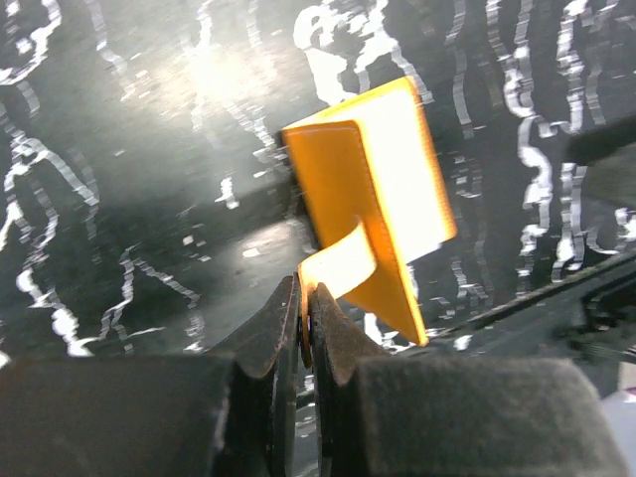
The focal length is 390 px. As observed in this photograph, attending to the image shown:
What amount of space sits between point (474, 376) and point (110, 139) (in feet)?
0.627

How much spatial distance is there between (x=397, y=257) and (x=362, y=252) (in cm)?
1.5

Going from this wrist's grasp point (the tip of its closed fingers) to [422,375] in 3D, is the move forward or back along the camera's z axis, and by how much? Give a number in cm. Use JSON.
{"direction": "back", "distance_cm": 11.6}

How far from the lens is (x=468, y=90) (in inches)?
9.68

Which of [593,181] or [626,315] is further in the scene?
[626,315]

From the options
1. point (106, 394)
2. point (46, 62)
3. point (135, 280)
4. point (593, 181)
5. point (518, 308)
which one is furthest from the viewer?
point (518, 308)

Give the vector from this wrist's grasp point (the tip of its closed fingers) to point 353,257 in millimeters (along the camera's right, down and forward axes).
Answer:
(19, -12, 8)

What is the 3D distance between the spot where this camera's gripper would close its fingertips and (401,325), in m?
0.048

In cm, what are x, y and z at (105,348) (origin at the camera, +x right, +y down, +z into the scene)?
(-10.4, 5.4, 19.7)

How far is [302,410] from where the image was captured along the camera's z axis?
0.250 metres

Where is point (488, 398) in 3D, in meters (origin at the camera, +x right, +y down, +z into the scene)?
(0.015, 0.013, 0.032)

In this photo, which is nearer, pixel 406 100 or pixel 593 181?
pixel 593 181

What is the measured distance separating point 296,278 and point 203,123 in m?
0.099

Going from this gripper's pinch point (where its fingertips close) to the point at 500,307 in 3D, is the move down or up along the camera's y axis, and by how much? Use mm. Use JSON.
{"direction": "down", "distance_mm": 31}

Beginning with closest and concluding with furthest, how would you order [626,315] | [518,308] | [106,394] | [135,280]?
[106,394], [135,280], [518,308], [626,315]

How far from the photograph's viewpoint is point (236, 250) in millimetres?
211

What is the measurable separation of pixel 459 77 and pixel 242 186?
152 millimetres

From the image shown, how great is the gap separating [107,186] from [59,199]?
0.070 feet

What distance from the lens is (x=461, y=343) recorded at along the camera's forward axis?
287mm

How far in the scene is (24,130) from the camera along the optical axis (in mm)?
168

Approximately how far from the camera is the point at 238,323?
220 millimetres

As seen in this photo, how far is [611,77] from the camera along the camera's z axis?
0.289 m

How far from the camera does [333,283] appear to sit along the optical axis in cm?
15.0

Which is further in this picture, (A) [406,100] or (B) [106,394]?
(A) [406,100]

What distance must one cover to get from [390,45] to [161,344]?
20.9 centimetres

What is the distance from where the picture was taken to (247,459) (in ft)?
0.165

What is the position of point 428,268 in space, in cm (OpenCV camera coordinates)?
(7.9, 1.8, 26.1)
